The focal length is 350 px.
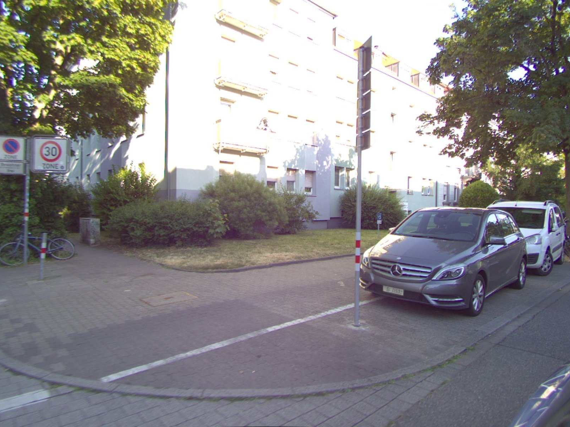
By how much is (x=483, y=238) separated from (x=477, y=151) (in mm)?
7970

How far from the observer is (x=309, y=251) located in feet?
34.5

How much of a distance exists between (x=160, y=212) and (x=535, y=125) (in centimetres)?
1124

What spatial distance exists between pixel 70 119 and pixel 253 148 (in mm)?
7418

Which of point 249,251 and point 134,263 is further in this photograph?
point 249,251

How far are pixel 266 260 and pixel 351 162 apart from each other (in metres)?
15.2

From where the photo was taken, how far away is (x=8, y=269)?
7971 mm

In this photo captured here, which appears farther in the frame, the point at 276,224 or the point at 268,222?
the point at 276,224

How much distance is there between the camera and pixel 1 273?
7.50 metres

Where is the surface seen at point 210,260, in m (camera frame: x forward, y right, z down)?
(8.76, -1.86, 1.13)

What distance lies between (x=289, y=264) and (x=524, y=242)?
4.97m

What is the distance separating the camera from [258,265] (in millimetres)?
8590

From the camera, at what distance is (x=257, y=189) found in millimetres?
13460

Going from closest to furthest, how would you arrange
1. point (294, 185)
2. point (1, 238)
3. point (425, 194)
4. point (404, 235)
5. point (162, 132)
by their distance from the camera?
point (404, 235)
point (1, 238)
point (162, 132)
point (294, 185)
point (425, 194)

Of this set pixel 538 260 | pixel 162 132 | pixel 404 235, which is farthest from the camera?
pixel 162 132

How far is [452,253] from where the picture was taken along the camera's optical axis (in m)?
5.24

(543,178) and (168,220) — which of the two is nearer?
(168,220)

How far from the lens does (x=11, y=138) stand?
8.61m

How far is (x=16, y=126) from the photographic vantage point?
31.4ft

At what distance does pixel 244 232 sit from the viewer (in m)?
12.6

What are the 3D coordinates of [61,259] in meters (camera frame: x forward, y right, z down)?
(9.22, -6.01, 1.19)

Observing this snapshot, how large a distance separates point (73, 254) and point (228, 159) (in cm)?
790

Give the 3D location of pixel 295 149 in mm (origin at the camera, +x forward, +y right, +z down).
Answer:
(18858, 539, -3270)
